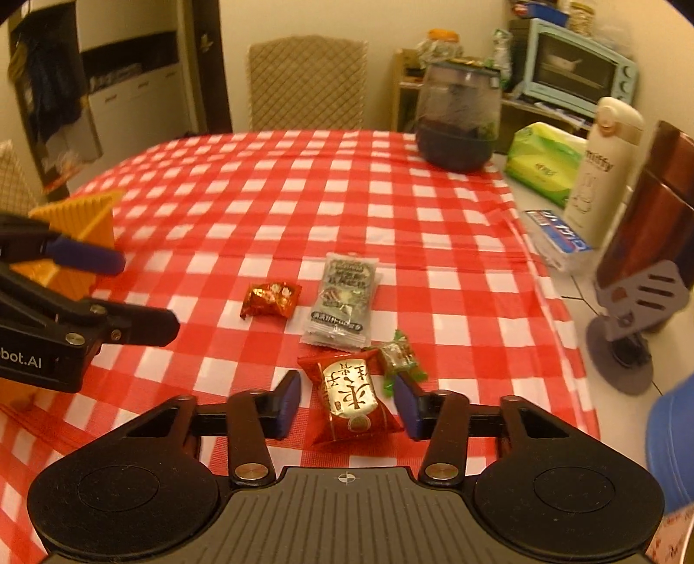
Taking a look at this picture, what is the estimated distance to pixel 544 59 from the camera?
0.688m

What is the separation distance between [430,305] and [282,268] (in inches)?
5.19

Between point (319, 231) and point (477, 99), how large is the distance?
0.961ft

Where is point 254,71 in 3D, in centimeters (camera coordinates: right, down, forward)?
(-32.8, -81.9, 92.2)

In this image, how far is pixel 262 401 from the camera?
94mm

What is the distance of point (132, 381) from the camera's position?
202mm

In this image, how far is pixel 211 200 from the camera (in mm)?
380

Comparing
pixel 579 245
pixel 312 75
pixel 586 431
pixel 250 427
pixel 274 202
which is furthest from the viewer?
pixel 312 75

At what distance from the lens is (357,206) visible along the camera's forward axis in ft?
1.182

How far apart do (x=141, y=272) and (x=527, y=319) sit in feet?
1.201

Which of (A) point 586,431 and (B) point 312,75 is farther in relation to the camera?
(B) point 312,75

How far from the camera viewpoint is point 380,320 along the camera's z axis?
0.244 metres

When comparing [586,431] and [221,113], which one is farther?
[221,113]

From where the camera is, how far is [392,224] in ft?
1.085

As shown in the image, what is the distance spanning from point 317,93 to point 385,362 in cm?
110.5

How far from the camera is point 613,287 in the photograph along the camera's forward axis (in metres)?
0.208

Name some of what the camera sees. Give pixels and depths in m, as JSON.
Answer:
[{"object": "flat silver-grey sachet", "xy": [343, 304], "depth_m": 0.229}, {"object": "small green-wrapped candy", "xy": [401, 358], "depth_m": 0.204}, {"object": "large red packet", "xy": [351, 399], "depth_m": 0.175}, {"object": "quilted beige chair", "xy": [308, 83], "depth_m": 0.957}, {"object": "glossy red-and-white checked tablecloth", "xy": [304, 208], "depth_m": 0.355}, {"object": "crumpled red-and-gold candy", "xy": [271, 300], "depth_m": 0.237}]

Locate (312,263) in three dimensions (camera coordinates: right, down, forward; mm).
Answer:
(-30, -33, 289)
